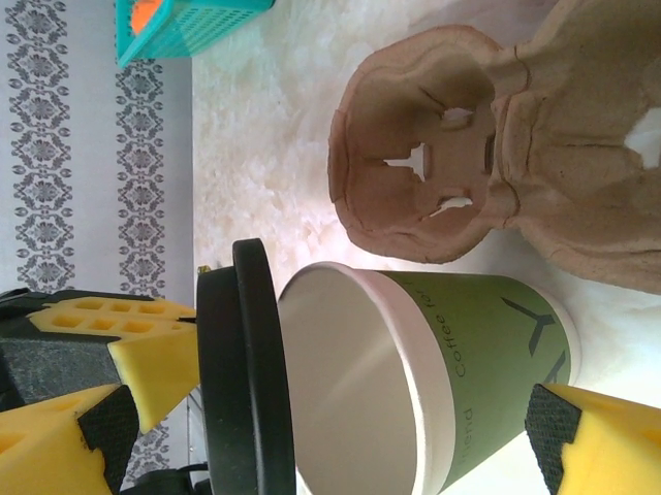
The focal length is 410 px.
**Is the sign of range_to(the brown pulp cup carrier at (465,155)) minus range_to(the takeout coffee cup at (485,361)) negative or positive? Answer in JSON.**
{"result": "positive"}

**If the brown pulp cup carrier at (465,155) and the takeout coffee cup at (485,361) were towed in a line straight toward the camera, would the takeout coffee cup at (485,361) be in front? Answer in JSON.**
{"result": "yes"}

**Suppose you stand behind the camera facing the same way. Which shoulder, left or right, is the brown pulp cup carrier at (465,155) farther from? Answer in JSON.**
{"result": "left"}

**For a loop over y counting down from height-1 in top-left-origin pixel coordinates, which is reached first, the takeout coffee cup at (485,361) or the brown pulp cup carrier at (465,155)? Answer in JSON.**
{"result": "the takeout coffee cup"}

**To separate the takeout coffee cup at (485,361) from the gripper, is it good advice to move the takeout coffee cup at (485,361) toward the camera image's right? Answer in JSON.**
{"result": "yes"}

